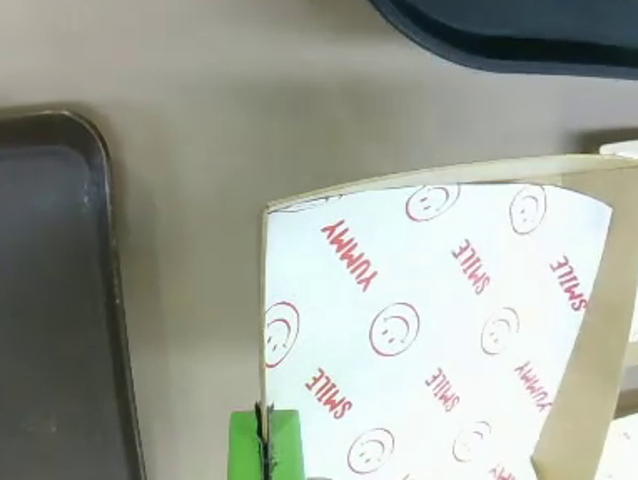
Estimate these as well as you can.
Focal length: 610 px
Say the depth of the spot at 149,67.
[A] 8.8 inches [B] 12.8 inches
[B]
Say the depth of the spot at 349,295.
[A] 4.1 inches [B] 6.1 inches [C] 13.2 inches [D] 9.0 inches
[B]
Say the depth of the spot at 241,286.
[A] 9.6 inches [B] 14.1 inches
[B]
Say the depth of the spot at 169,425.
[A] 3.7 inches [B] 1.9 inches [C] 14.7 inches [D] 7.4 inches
[C]
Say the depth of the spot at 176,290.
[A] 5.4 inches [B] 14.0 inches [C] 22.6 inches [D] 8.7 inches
[B]
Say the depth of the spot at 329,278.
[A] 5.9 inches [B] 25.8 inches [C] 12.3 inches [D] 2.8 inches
[A]
